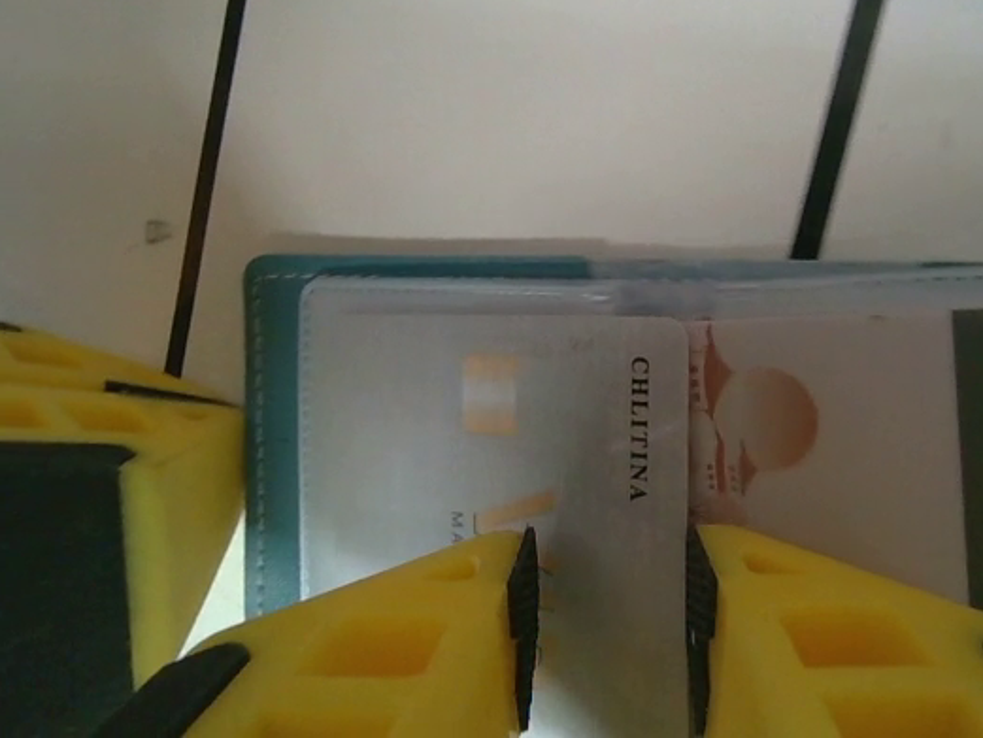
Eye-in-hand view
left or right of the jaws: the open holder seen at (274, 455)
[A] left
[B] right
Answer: A
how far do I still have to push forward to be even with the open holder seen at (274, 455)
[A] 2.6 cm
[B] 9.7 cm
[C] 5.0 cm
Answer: A
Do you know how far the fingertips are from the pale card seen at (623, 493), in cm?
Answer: 1.0 cm
